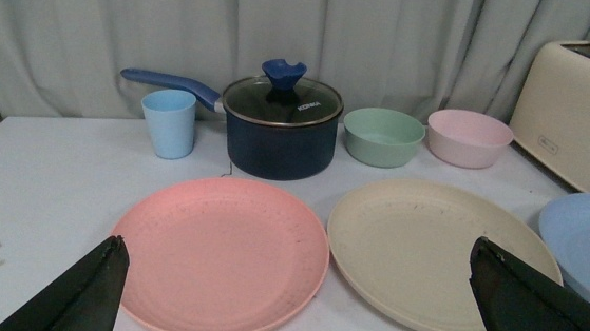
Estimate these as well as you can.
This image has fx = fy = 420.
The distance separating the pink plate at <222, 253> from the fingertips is 14 in.
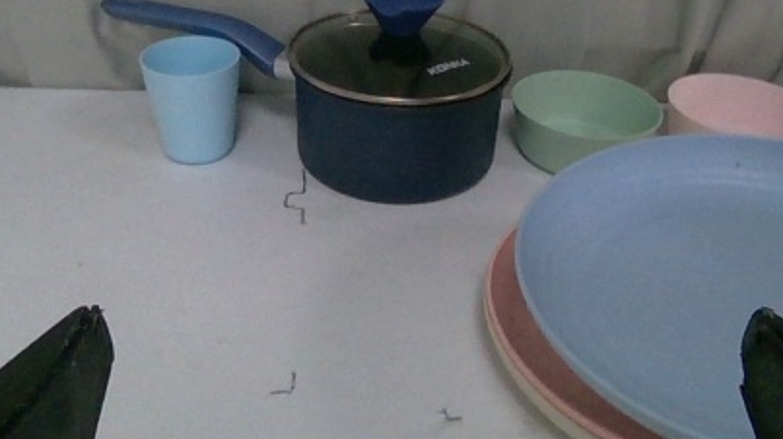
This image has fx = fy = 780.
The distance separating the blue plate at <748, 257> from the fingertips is 18 in.
